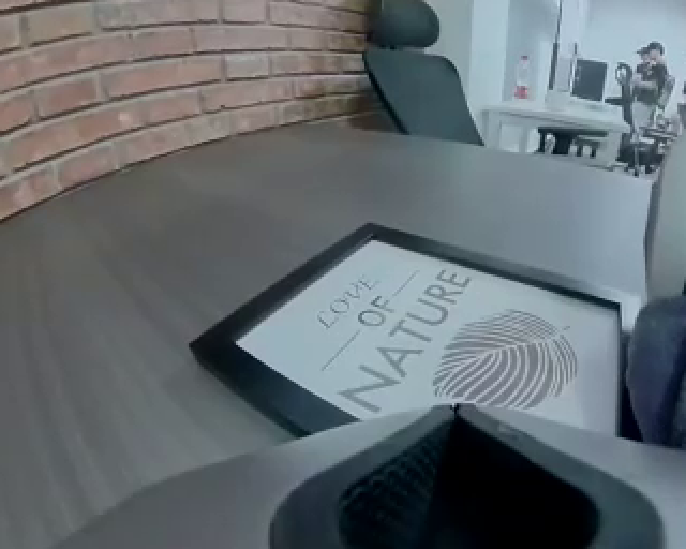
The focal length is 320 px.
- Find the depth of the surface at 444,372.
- About 136 mm from the camera.
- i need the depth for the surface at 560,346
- Looks like 133 mm.
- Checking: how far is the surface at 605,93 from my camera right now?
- I'd say 2401 mm.
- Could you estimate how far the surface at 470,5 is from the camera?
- That's 886 mm.
